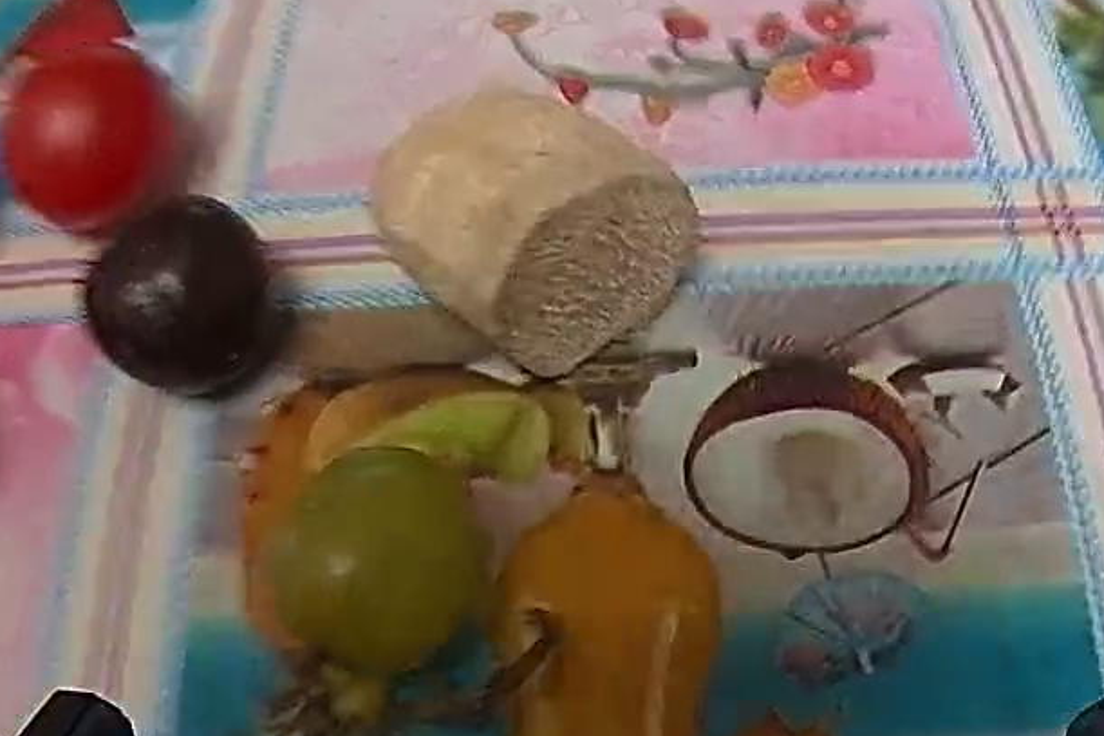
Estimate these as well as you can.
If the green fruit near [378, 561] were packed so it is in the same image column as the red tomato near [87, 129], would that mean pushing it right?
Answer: No.
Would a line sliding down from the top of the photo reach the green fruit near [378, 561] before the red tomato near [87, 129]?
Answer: No.
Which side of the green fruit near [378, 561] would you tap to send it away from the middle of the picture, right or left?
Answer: Right.
